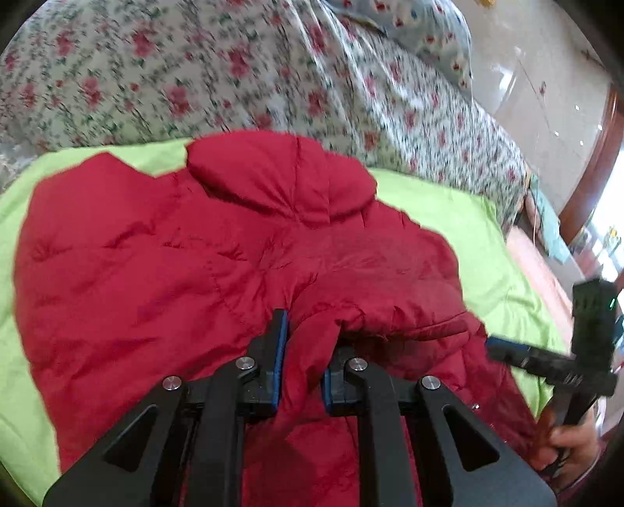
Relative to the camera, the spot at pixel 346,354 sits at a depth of 9.0 centimeters.
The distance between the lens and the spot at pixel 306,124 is 36.8 centimeters.
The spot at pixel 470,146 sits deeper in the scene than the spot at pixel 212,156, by 33.2 centimeters.
